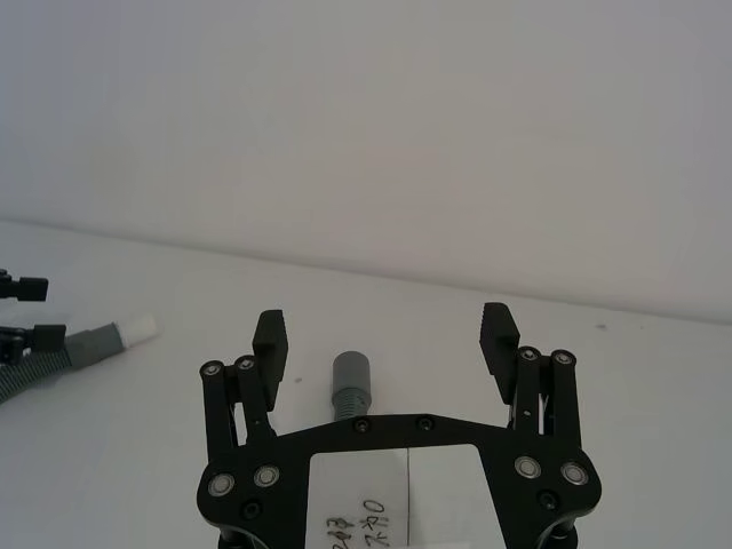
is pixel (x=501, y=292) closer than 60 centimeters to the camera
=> yes
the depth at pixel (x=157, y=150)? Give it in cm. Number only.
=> 48
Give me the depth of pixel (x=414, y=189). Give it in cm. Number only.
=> 42
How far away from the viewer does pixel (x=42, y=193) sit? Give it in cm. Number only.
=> 54
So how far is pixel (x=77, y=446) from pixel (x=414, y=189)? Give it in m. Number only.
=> 0.33
